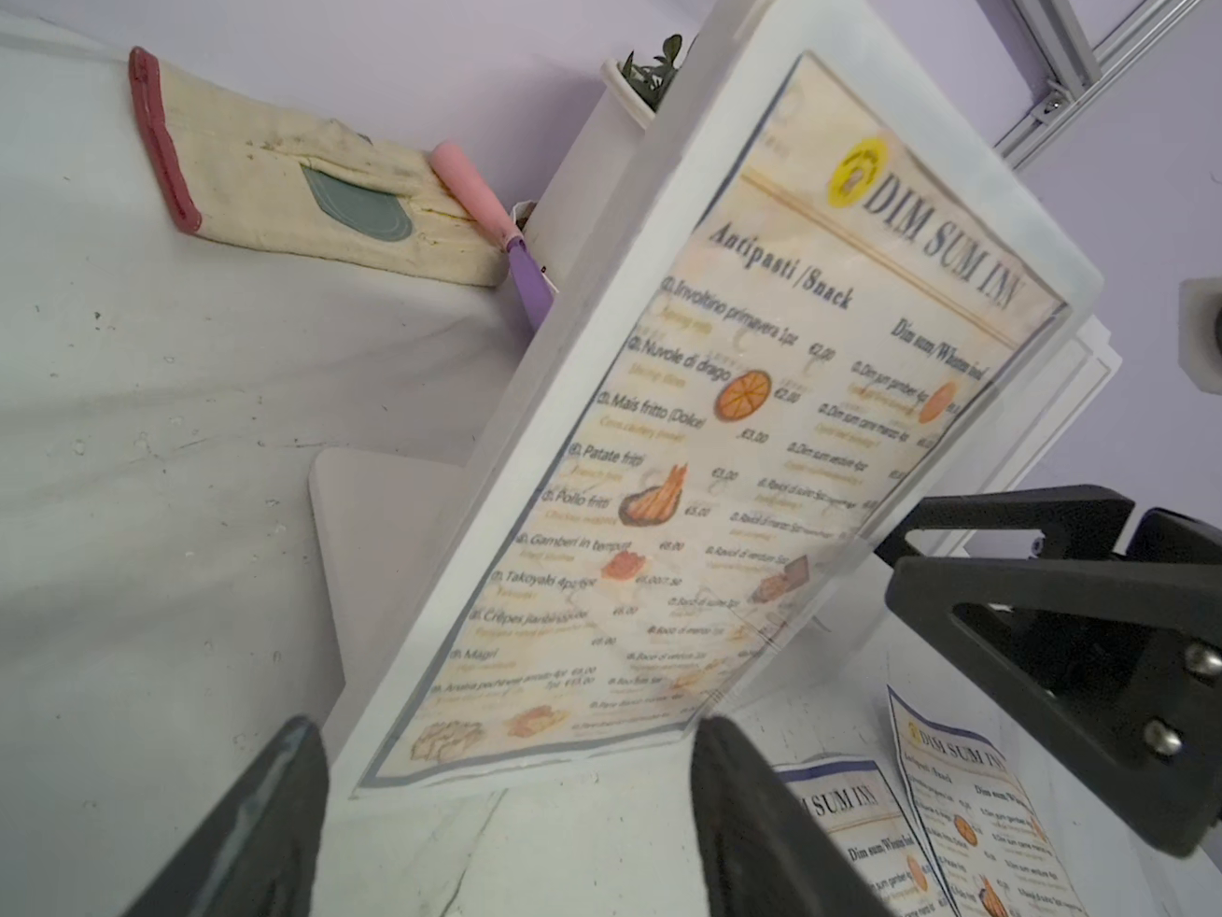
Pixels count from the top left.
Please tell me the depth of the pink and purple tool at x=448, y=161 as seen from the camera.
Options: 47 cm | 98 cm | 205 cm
47 cm
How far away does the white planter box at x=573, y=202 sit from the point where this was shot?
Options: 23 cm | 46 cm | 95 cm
46 cm
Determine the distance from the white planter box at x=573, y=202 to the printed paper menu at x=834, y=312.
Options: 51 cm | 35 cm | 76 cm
35 cm
